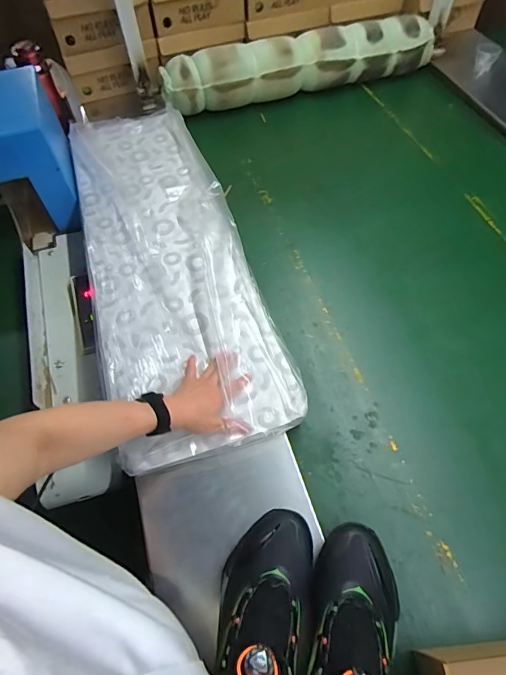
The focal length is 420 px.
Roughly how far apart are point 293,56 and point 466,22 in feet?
2.081

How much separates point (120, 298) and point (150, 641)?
601 millimetres

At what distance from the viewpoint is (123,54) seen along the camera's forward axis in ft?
3.727

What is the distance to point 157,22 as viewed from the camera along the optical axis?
3.643 ft

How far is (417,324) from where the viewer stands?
0.805 meters

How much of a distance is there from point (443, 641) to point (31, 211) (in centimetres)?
122.3

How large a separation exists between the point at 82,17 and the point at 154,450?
109.8 cm

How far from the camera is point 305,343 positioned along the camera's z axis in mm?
775

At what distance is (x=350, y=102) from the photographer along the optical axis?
118.8 centimetres

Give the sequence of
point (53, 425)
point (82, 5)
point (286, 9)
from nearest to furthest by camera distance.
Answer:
point (53, 425) < point (82, 5) < point (286, 9)

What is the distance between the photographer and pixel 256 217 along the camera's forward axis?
0.958 meters

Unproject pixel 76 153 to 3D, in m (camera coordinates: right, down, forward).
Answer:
(-0.427, -0.446, 1.015)

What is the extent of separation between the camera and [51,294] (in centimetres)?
91.6

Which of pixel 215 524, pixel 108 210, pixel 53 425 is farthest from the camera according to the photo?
pixel 108 210

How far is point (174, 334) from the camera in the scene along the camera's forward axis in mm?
727

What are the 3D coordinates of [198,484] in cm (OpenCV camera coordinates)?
(-8.2, 22.0, 62.8)

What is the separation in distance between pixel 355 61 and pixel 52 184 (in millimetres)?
888

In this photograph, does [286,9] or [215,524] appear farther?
[286,9]

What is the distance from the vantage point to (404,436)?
2.227 ft

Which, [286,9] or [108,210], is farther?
[286,9]

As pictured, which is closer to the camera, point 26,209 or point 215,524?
point 215,524

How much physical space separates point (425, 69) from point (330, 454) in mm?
1201

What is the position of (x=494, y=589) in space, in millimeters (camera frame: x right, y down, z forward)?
(329, 342, 569)
